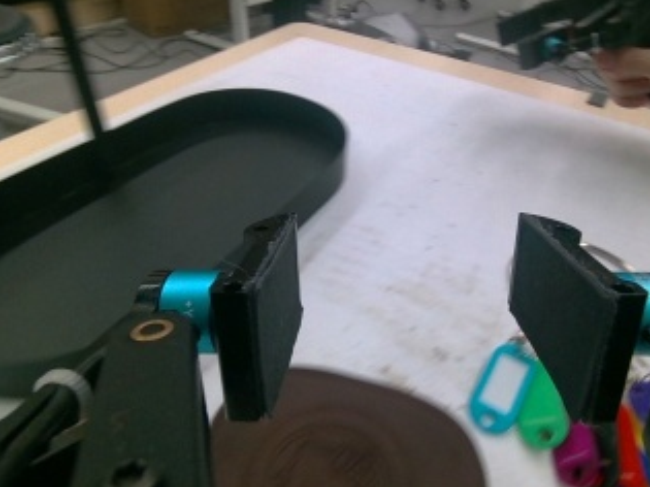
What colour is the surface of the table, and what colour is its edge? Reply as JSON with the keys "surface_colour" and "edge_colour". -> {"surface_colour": "white", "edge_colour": "light wood"}
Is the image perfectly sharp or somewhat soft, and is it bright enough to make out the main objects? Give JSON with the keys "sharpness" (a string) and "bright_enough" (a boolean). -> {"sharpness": "somewhat soft", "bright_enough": true}
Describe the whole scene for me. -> Two black gripper fingers with bright blue parts reach over a white work surface with a light wooden edge. A large black tray with rounded ends sits on the left, a dark brown flat item lies at the bottom, and a bunch of colourful key tags is at the lower right. In the background there are cables on a grey floor, and a hand is near another black device at the upper right.
The key tags near (523, 393) and the point near (343, 434): which is further from the camera? -> The key tags.
For the spot at (601, 232) and the spot at (100, 314), which is farther from the camera? -> The spot at (601, 232).
Tell me if the spot at (471, 164) is beyond 0.8 m from the camera. -> No.
please estimate depth for the spot at (374, 384) -> 0.188 m.
